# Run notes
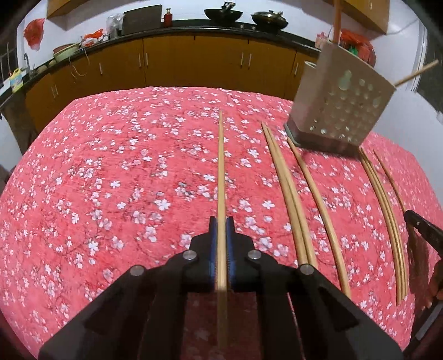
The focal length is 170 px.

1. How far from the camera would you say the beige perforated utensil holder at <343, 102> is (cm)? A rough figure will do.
15 cm
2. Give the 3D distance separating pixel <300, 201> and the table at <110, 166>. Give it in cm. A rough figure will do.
20 cm
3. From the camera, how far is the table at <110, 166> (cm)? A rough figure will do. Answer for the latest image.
16 cm
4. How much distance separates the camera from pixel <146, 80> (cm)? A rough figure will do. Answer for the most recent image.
107 cm
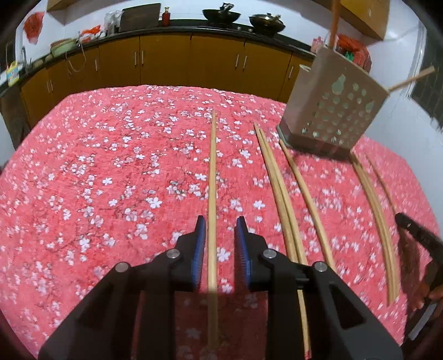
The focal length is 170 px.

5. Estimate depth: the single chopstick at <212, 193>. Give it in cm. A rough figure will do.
15 cm
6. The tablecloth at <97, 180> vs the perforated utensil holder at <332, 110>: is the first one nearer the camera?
yep
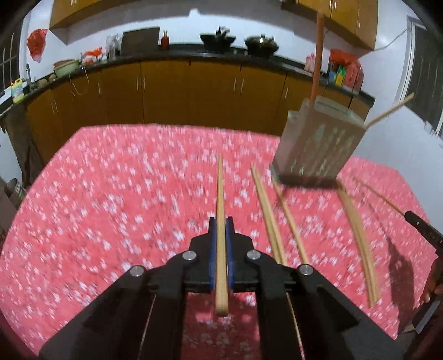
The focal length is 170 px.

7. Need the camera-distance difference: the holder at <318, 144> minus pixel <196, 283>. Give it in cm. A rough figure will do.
15 cm
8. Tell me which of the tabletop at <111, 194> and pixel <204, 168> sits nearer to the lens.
the tabletop at <111, 194>
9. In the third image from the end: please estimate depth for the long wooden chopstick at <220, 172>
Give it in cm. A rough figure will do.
16 cm
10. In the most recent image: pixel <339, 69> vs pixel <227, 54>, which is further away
pixel <339, 69>
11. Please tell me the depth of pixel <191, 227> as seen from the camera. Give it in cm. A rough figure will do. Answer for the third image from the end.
13 cm
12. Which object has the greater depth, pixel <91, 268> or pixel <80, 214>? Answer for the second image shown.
pixel <80, 214>
